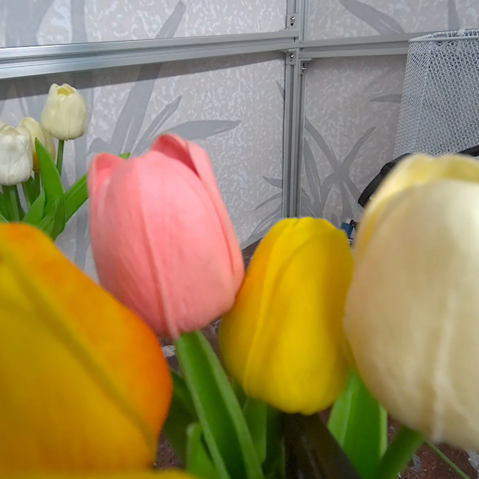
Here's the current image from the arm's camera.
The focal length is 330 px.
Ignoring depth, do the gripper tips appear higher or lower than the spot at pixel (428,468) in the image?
Higher
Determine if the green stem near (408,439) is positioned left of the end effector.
No
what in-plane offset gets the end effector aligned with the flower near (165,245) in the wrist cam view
1.0 cm to the left, then 5.0 cm up
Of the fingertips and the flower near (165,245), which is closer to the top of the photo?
The flower near (165,245)
